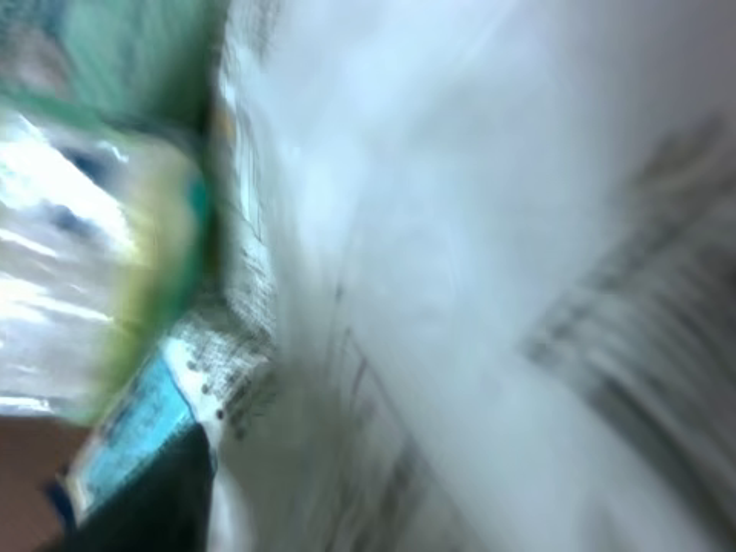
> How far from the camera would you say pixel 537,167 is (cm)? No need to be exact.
Maybe 12 cm.
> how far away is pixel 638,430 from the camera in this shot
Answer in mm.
Somewhere near 110 mm.
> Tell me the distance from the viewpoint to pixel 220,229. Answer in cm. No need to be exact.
The camera is 15 cm from pixel 220,229.
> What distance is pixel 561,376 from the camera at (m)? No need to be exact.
Somewhere near 0.12 m.
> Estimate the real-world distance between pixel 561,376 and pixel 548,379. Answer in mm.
Around 3 mm.
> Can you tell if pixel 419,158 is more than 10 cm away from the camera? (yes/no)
Yes.
